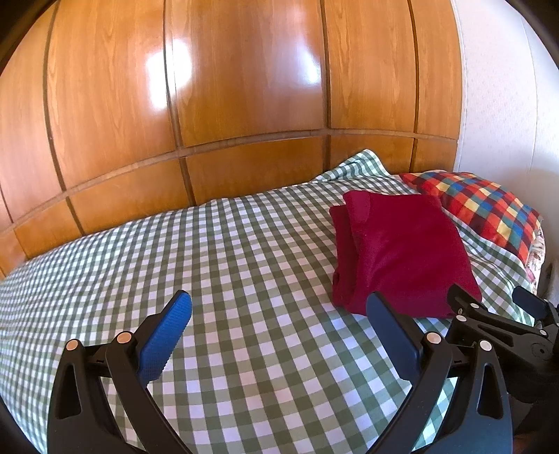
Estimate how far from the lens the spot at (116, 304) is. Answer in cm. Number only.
26.9
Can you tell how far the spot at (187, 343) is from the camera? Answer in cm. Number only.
22.6
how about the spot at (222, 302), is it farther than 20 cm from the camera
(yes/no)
yes
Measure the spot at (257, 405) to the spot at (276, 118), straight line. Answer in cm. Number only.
57.7
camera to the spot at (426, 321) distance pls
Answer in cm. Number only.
22.3
